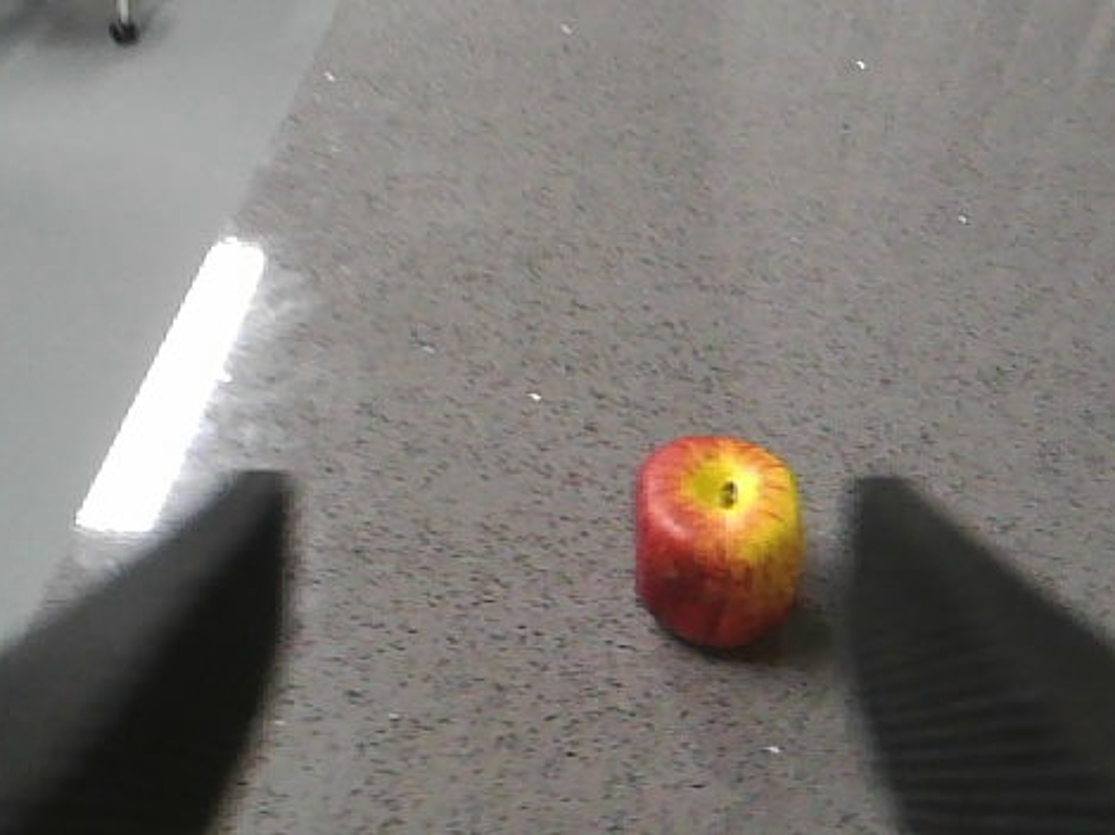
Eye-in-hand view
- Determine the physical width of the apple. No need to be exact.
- 6 centimeters
